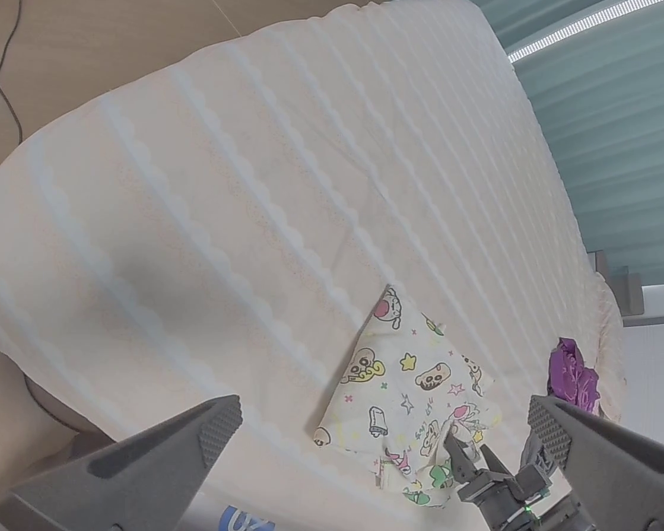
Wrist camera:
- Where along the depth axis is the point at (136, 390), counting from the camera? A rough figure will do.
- ~22 centimetres
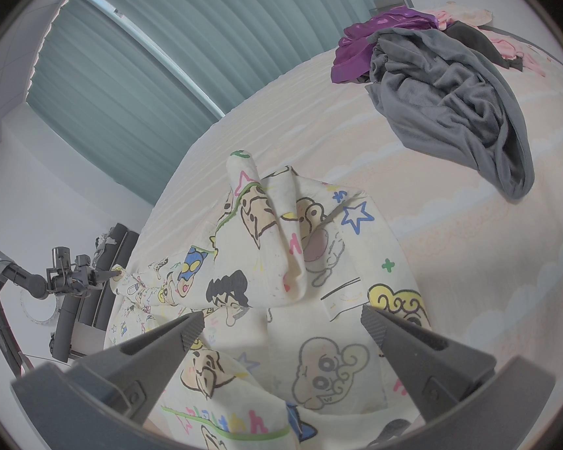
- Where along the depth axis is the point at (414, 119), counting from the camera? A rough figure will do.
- ~11 centimetres
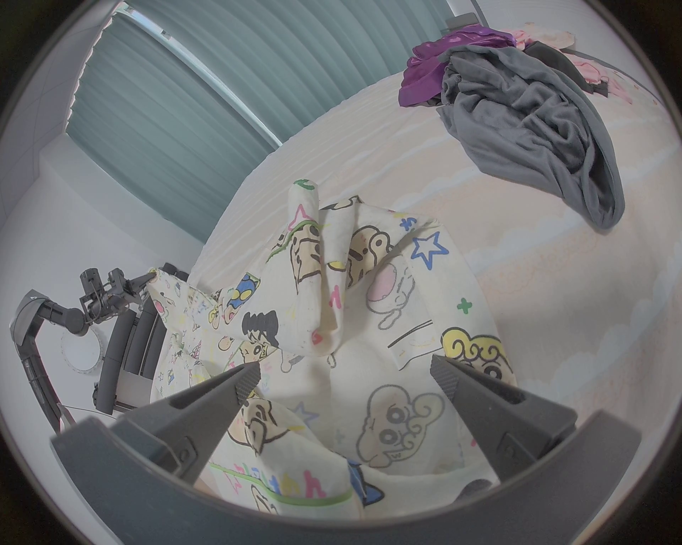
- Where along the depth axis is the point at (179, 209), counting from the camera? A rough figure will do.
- ~158 centimetres
